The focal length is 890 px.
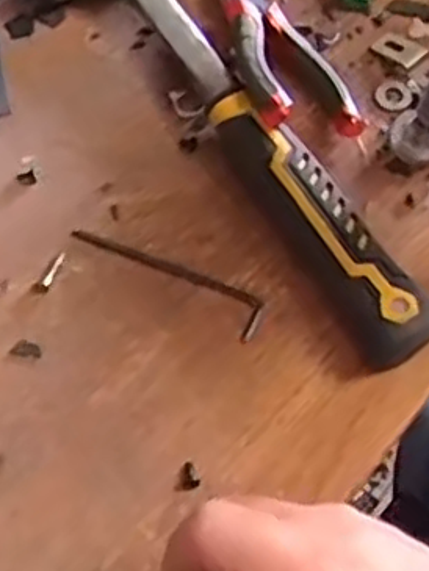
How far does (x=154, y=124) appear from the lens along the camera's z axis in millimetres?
460

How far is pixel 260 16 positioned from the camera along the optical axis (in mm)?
465

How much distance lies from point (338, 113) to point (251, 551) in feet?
0.808

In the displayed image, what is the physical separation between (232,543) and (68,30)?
318 mm

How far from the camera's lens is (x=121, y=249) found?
431 mm

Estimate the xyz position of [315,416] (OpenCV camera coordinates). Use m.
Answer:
(0.044, 0.057, 0.397)

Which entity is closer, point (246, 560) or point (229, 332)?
point (246, 560)

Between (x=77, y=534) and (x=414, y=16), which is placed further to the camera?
(x=414, y=16)

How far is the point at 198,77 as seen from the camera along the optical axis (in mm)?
454

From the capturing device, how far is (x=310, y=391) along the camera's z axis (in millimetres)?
399

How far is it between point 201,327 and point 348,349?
0.221 ft

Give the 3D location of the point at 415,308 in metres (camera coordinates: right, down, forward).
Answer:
(0.087, 0.010, 0.383)

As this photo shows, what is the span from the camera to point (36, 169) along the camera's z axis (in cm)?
45.0

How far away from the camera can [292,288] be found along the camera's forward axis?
41.6 cm

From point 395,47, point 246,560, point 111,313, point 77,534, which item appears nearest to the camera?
point 246,560

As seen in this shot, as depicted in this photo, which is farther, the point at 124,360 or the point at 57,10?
the point at 57,10

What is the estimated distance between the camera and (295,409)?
15.63 inches

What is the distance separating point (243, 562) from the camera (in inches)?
10.77

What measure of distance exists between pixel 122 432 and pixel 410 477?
0.269 m

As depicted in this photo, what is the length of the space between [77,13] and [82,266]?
0.159 metres

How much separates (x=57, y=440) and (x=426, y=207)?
203 mm

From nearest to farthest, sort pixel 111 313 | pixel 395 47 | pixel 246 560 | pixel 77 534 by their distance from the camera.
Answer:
pixel 246 560, pixel 77 534, pixel 111 313, pixel 395 47

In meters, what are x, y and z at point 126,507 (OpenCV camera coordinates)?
(-0.035, 0.089, 0.381)
